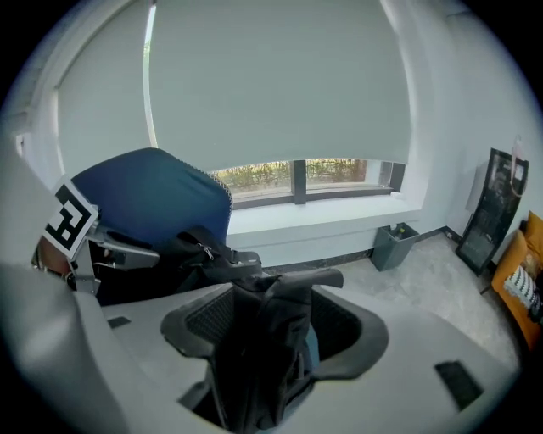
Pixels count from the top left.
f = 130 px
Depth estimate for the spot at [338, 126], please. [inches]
21.3 in.
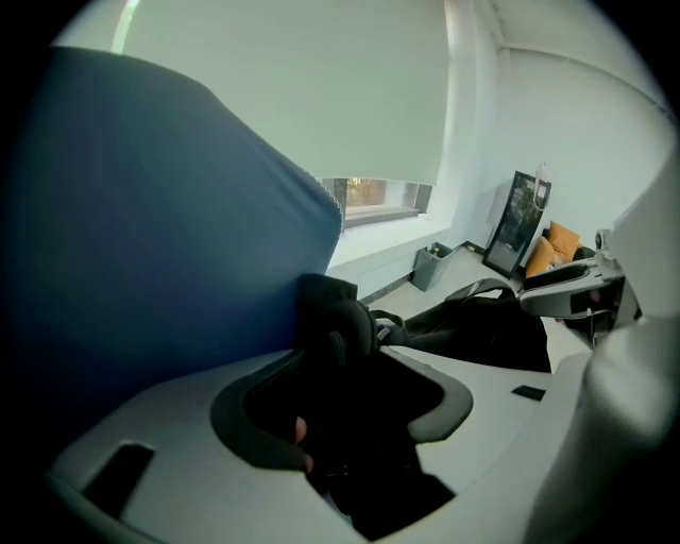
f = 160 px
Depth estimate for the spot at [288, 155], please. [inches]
17.9 in.
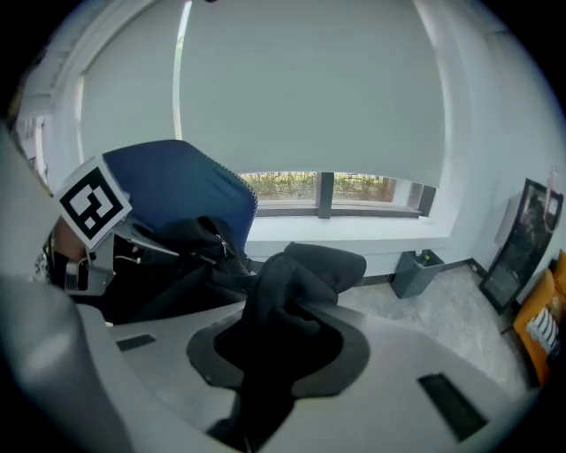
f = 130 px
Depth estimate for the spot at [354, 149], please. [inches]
21.9 in.
